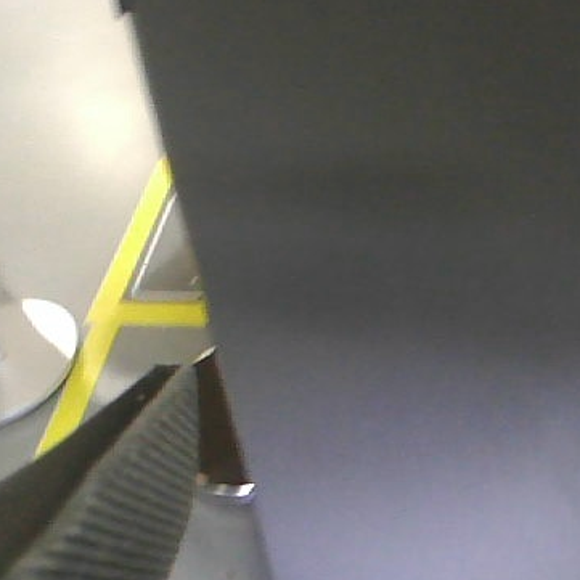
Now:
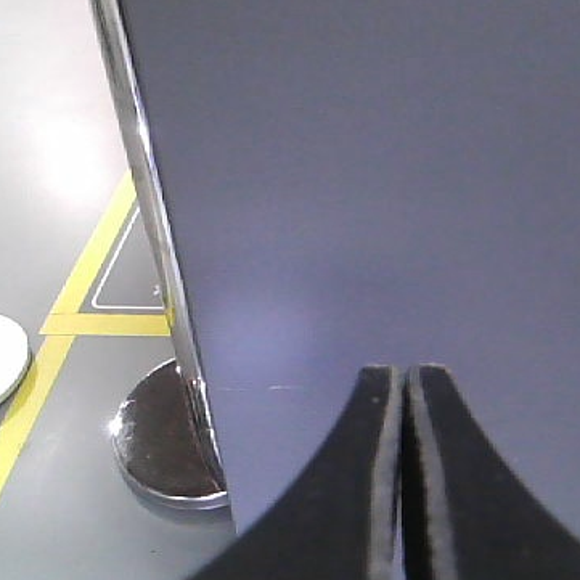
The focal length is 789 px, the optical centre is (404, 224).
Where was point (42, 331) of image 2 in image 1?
[87, 320]
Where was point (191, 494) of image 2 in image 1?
[231, 485]
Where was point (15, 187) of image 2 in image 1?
[55, 171]
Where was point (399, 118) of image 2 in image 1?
[429, 220]
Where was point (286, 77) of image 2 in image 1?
[322, 187]
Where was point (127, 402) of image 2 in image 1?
hidden
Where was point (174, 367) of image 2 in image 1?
[214, 356]
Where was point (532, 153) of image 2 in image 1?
[558, 250]
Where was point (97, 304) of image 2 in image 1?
[138, 292]
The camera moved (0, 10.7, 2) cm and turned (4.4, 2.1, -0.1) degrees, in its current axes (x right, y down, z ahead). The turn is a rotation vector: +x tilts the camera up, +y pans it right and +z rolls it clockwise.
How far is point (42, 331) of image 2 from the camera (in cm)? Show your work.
Same point in image 1: (87, 320)
Lens distortion: small
Corrected for the turn = (87, 320) rotated by (-4.4, -2.1, 0.1) degrees = (48, 384)
Shift in y = 384 - 331 = 53 px
Pixels from centre = 384 - 224 = 160 px
Depth = (focal length * move down - pixels from centre * move ahead) / shift = (789 * 10.7 - 160 * 2) / 53 = (8442.3 - 320) / 53 = 8122.3 / 53 = 153.3 cm
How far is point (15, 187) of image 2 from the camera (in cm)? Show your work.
Same point in image 1: (55, 171)
Lens distortion: small
Corrected for the turn = (55, 171) rotated by (-4.4, -2.1, 0.1) degrees = (21, 231)
Shift in y = 231 - 187 = 44 px
Pixels from centre = 231 - 224 = 7 px
Depth = (focal length * move down - pixels from centre * move ahead) / shift = (789 * 10.7 - 7 * 2) / 44 = (8442.3 - 14) / 44 = 8428.3 / 44 = 191.6 cm
